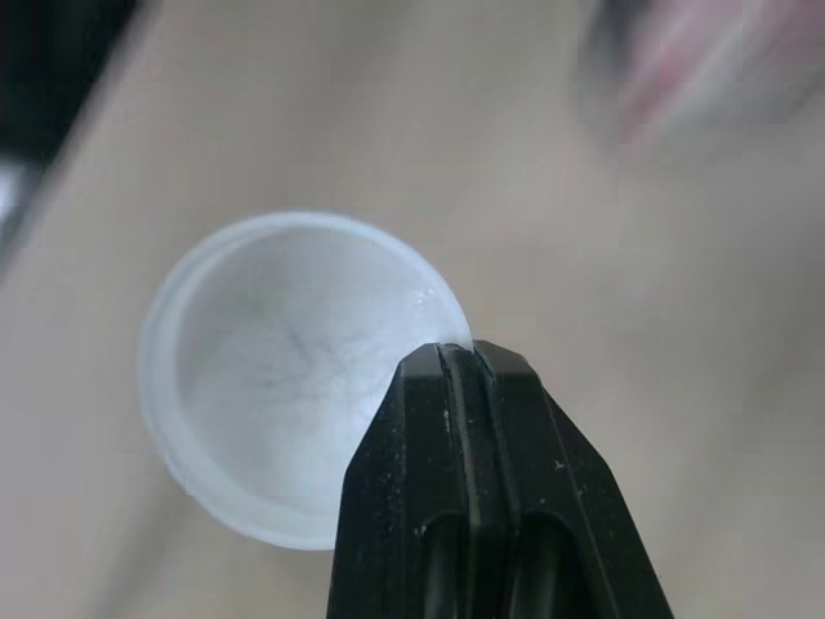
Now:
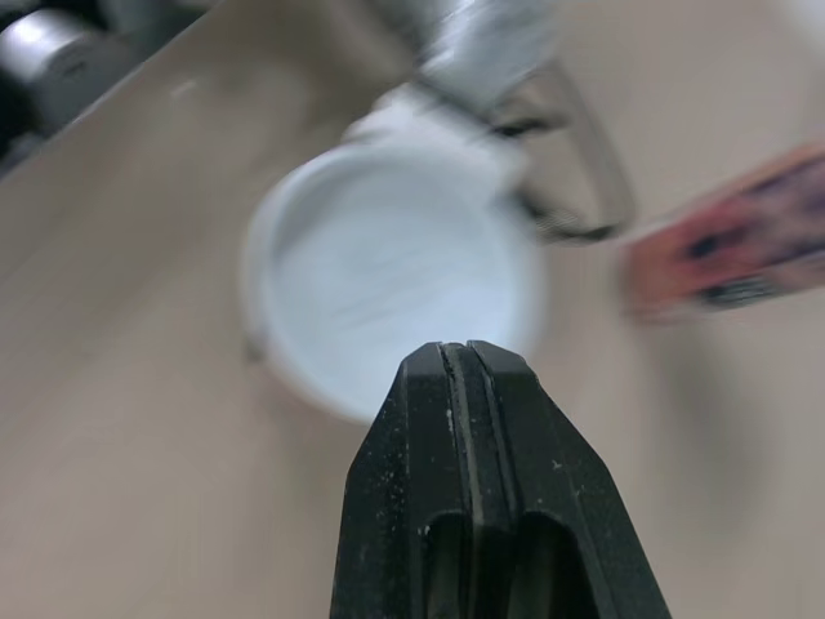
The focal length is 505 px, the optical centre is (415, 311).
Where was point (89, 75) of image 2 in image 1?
out of view
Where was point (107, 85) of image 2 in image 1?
out of view
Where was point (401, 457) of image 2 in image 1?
on the gripper
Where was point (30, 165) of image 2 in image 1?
out of view
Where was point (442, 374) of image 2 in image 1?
on the gripper
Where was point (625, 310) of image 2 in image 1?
out of view
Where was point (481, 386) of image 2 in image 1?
on the gripper
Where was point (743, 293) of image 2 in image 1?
out of view
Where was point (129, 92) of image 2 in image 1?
out of view
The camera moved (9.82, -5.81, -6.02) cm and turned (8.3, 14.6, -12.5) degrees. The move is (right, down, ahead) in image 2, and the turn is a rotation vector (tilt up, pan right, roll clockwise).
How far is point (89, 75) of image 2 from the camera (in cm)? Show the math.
Match in image 1: out of view, so can't triangulate
Estimated depth ≈ 26.0 cm
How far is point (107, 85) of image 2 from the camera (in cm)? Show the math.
Match in image 1: out of view, so can't triangulate
Estimated depth ≈ 25.9 cm
